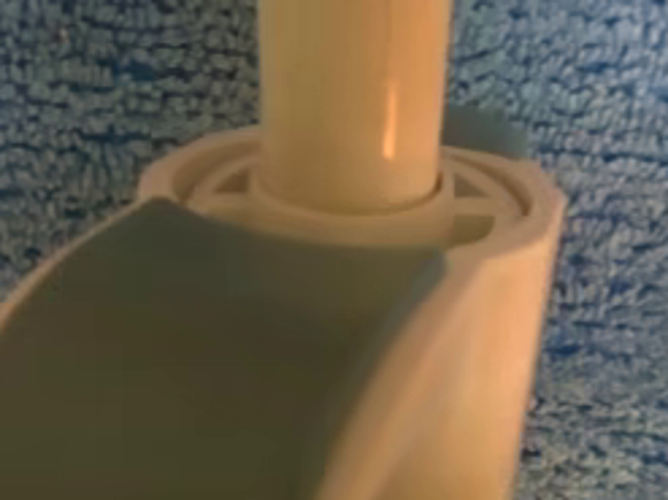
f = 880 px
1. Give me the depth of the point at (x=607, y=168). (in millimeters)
96 millimeters
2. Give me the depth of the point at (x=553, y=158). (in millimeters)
95 millimeters
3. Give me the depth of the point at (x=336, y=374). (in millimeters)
66 millimeters
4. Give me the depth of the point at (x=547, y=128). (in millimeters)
94 millimeters
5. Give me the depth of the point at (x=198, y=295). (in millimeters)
72 millimeters
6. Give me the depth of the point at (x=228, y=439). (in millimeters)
64 millimeters
